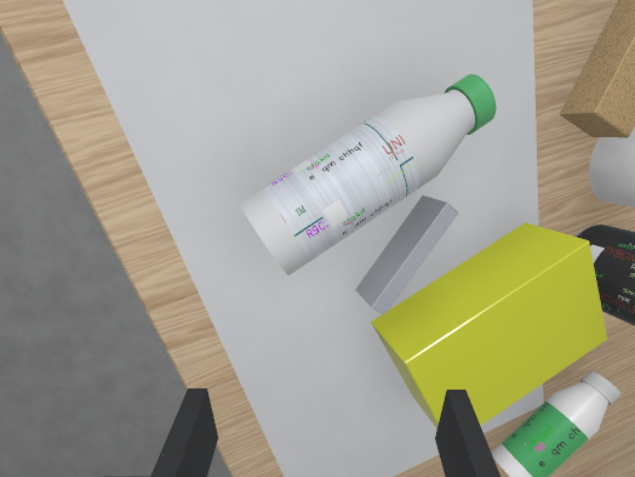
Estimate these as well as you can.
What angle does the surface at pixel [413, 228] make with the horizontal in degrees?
90
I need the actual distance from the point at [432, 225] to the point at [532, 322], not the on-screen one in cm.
9.8
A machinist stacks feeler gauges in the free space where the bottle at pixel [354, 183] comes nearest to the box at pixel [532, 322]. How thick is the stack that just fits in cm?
8.0
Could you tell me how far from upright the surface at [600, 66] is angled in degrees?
0
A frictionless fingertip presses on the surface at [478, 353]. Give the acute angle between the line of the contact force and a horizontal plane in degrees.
90
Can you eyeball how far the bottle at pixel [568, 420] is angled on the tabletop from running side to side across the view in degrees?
43
